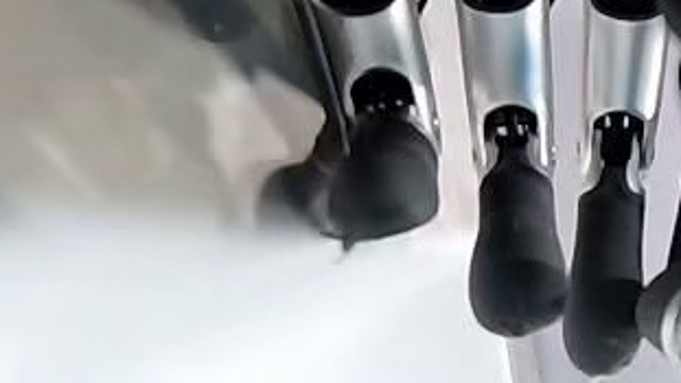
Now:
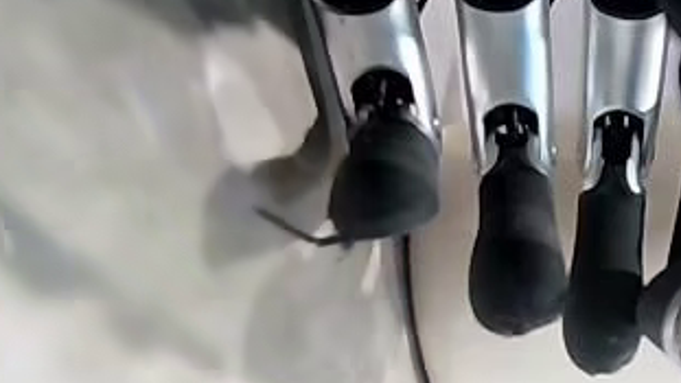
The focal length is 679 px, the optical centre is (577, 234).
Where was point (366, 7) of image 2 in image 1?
on the gripper
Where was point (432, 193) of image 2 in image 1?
on the gripper
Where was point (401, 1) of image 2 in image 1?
on the gripper
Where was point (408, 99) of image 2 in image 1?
on the gripper
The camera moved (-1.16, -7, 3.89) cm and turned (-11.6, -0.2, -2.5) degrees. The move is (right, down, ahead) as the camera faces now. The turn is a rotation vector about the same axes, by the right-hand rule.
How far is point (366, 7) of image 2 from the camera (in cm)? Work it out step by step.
Same point in image 1: it moves with the camera, so can't triangulate
Depth ≈ 11.1 cm
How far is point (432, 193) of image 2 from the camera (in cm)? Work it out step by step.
Same point in image 1: it moves with the camera, so can't triangulate
Depth ≈ 12.3 cm
